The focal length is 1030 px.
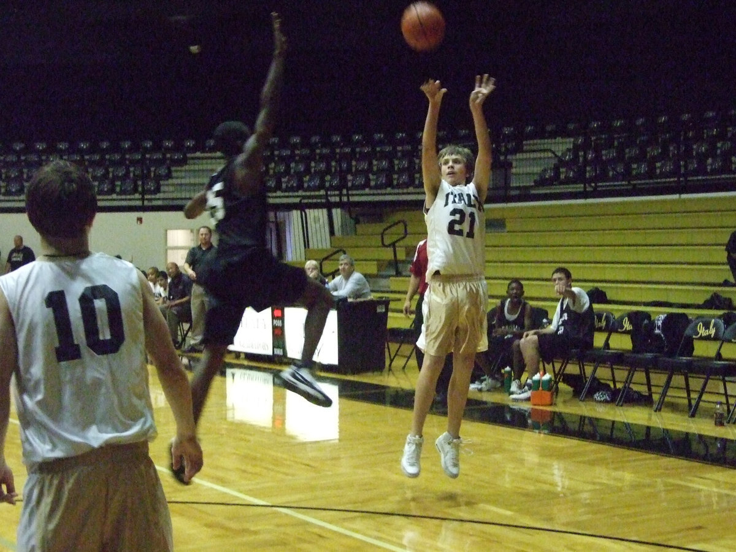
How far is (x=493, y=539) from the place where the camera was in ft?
15.6

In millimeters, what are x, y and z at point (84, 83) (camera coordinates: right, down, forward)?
(-5991, -4069, 21812)

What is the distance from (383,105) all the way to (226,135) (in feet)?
52.0

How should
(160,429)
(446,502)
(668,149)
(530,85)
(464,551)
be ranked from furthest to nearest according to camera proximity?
(530,85)
(668,149)
(160,429)
(446,502)
(464,551)

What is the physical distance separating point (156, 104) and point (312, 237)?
4614 millimetres

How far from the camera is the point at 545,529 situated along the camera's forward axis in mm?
4938

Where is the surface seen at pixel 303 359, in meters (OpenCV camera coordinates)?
(-0.31, 0.40, 5.02)

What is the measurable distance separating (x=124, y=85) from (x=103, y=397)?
19947mm

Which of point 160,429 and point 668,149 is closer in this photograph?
point 160,429

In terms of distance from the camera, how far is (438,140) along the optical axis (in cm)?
1833

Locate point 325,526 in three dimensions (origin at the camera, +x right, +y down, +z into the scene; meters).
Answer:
(-0.20, 1.21, 4.97)

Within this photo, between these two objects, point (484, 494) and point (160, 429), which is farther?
point (160, 429)

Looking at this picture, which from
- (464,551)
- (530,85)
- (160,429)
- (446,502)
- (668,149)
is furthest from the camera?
(530,85)

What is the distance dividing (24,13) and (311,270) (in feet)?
31.8

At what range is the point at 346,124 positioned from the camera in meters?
20.5

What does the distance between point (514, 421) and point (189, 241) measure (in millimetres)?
15596

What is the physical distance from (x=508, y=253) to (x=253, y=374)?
5.17m

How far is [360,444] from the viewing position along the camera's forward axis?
289 inches

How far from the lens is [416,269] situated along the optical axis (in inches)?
372

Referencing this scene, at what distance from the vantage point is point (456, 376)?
5.92 meters

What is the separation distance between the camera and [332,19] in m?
18.5

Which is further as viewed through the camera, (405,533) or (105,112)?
(105,112)

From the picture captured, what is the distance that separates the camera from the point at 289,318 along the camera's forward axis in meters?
13.0
